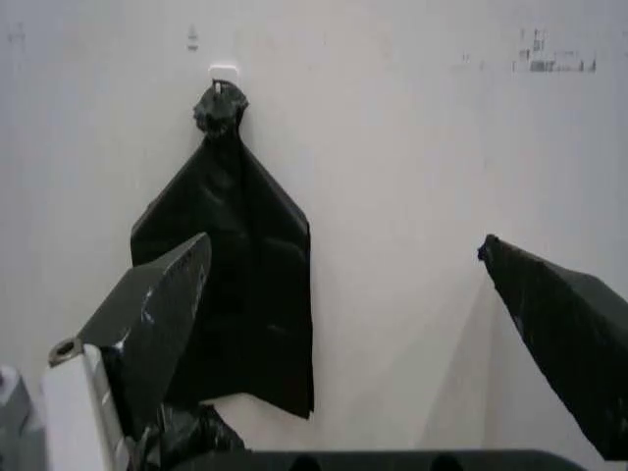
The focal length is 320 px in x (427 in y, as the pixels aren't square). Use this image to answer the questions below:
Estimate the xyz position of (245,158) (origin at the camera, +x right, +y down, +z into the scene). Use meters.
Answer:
(-0.104, -0.097, 0.525)

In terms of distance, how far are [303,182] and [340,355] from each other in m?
0.255

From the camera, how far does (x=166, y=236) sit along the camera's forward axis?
53.0cm

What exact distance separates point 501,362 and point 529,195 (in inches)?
9.05

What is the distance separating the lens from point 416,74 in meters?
0.534

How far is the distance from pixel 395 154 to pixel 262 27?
0.898ft

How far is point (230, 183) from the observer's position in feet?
1.775

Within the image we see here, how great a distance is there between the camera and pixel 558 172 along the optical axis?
1.834 ft

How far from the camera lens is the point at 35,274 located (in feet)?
1.884

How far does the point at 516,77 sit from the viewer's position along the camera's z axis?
537 mm

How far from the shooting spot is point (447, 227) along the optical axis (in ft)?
1.872

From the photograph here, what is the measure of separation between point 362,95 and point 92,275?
53.8 centimetres

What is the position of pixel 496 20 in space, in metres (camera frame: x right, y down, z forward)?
(0.312, -0.271, 0.524)

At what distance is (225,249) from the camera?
1.821 feet

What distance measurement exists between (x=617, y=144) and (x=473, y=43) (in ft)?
0.974

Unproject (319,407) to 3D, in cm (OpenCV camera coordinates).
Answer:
(2.0, 25.0, 62.1)

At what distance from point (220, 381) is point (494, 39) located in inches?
25.98

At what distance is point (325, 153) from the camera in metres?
0.550
